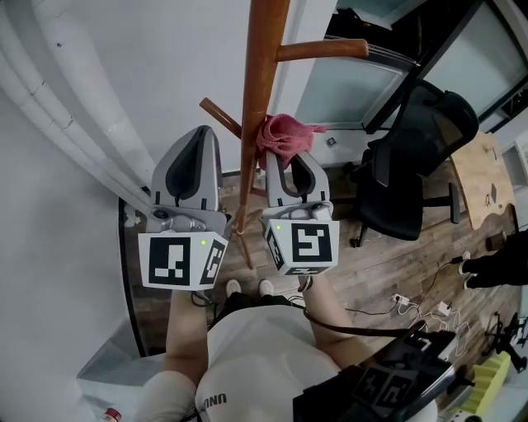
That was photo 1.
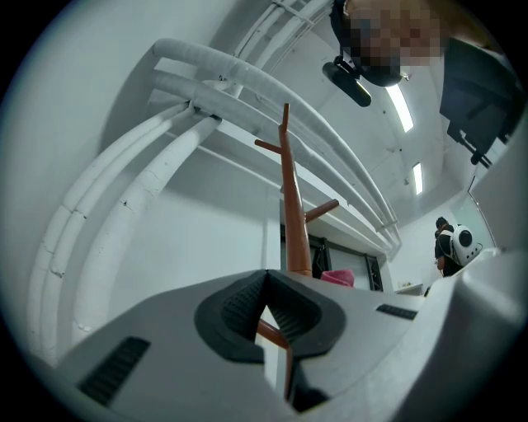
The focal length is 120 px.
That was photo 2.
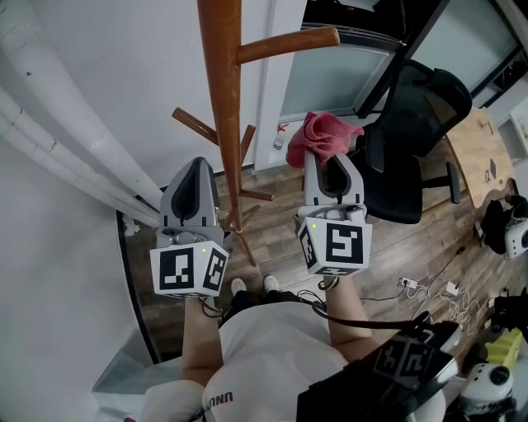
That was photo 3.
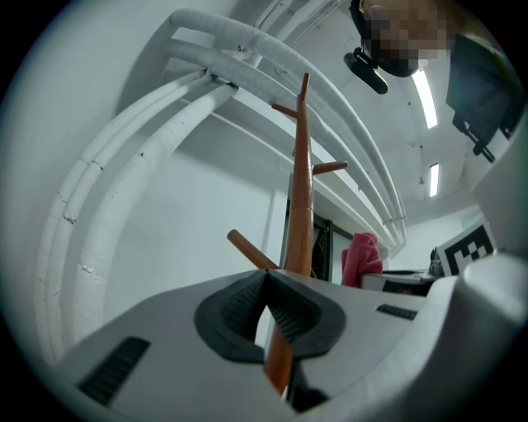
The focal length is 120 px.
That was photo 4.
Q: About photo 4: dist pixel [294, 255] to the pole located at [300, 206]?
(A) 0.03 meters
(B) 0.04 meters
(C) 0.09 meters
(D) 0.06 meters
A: (D)
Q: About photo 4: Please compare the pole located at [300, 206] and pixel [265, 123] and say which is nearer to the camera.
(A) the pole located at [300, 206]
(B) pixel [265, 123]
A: (A)
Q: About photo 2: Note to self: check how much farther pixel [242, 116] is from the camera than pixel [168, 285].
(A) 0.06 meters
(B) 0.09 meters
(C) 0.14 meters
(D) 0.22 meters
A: (D)
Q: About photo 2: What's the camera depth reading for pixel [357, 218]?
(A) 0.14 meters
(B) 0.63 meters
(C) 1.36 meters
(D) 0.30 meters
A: (C)
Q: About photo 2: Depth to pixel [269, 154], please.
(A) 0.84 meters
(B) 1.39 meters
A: (A)
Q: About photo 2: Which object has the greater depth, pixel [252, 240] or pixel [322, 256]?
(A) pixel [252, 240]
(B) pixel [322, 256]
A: (B)
